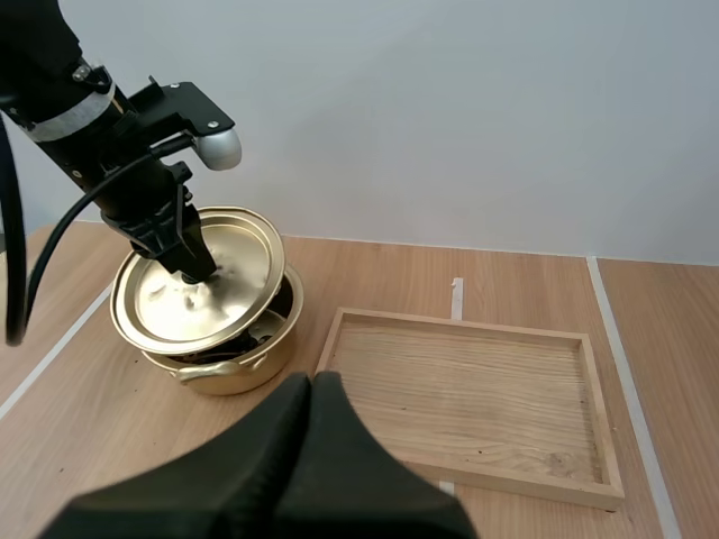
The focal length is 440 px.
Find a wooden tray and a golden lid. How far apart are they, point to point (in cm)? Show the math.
Wooden tray: at (478, 404), depth ≈ 40.4 cm
Golden lid: at (171, 317), depth ≈ 39.0 cm
Gap across the image ≈ 29.0 cm
Depth gap = 40.4 - 39.0 = 1.4 cm
Distance = sqrt(gap across the image^2 + depth gap^2) = sqrt(29.0^2 + 1.4^2) = 29.0 cm
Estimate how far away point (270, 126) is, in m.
0.52
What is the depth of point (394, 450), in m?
0.38
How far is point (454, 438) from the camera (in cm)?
38.1
